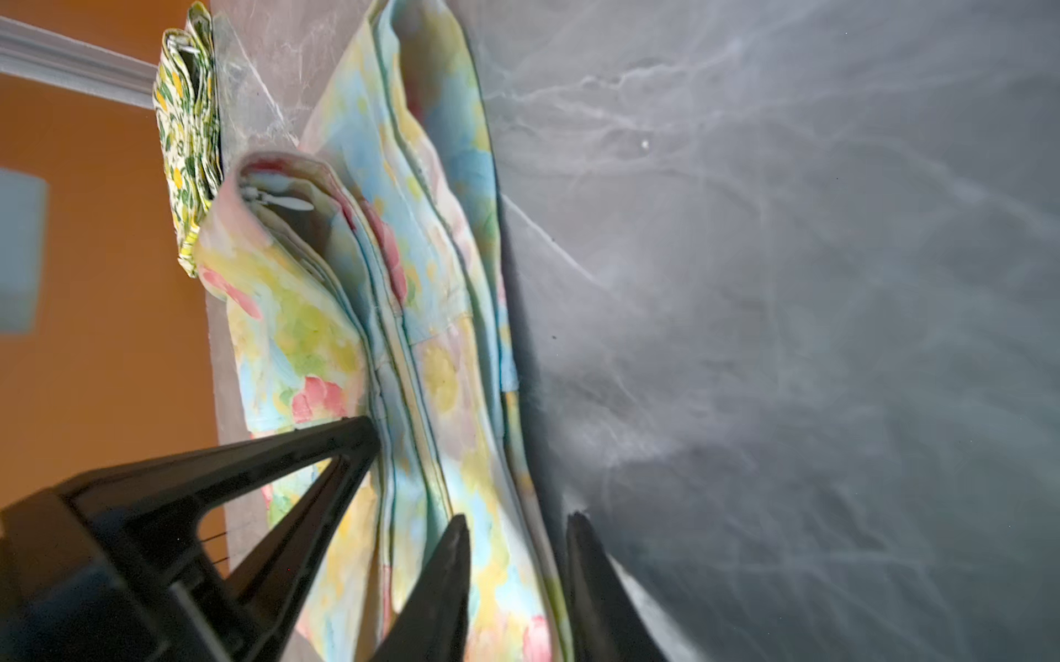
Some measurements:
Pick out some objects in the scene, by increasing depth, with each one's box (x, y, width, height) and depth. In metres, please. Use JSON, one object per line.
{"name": "lemon print cloth", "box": [192, 0, 381, 662], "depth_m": 0.153}
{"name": "lemon print cloth", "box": [153, 2, 68, 274], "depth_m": 0.405}

